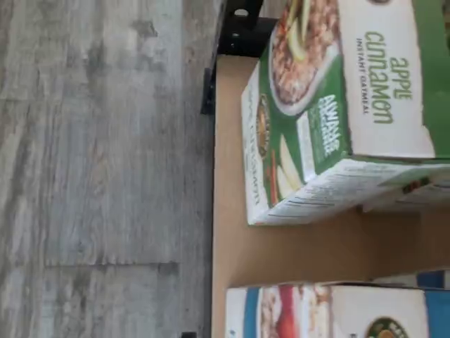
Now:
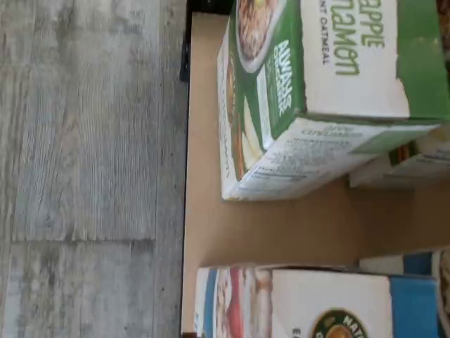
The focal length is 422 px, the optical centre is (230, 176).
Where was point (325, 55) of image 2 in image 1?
[365, 107]
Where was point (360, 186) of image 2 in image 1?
[371, 211]
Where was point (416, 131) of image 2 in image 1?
[438, 168]
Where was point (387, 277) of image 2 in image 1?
[423, 290]
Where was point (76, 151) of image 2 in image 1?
[106, 179]
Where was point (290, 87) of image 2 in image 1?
[337, 133]
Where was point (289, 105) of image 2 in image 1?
[336, 148]
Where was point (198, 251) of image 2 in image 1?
[227, 273]
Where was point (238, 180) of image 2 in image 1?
[270, 208]
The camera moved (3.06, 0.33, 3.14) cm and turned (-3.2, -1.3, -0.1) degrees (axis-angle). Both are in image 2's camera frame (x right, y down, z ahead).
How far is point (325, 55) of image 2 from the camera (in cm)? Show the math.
Match in image 1: (365, 107)
Lens distortion: small
Without the rotation = (365, 107) rotated by (3.2, 1.3, 0.1) degrees = (377, 82)
Parallax in x = 377 - 325 = 52 px
Pixels from centre = 377 - 230 = 147 px
Depth = (focal length * move right - pixels from centre * move ahead) / parallax = (422 * 3.06 - 147 * 3.14) / 52 = (1291.32 - 461.58) / 52 = 829.74 / 52 = 16.0 cm
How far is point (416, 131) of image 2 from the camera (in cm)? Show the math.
Match in image 1: (438, 168)
Lens distortion: small
Without the rotation = (438, 168) rotated by (3.2, 1.3, 0.1) degrees = (451, 145)
Parallax in x = 451 - 416 = 35 px
Pixels from centre = 451 - 230 = 221 px
Depth = (focal length * move right - pixels from centre * move ahead) / parallax = (422 * 3.06 - 221 * 3.14) / 35 = (1291.32 - 693.94) / 35 = 597.38 / 35 = 17.1 cm
